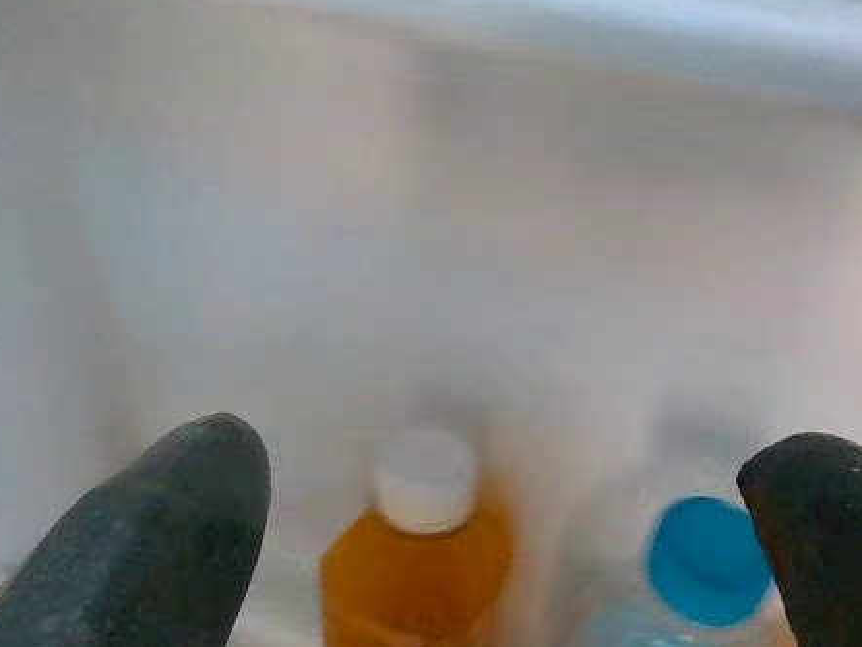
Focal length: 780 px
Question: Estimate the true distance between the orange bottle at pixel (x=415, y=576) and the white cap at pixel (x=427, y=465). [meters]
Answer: About 0.037 meters.

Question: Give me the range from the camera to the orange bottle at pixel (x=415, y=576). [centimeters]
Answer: About 23.6 centimeters.

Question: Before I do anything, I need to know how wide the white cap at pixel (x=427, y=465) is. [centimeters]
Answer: About 3.0 centimeters.

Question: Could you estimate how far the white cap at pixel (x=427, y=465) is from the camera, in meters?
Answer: About 0.223 meters.

